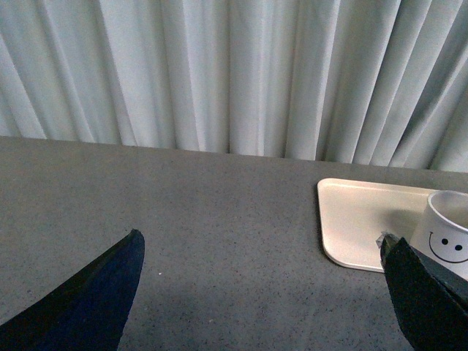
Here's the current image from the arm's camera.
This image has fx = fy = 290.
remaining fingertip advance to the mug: 20.2 centimeters
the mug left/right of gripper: right
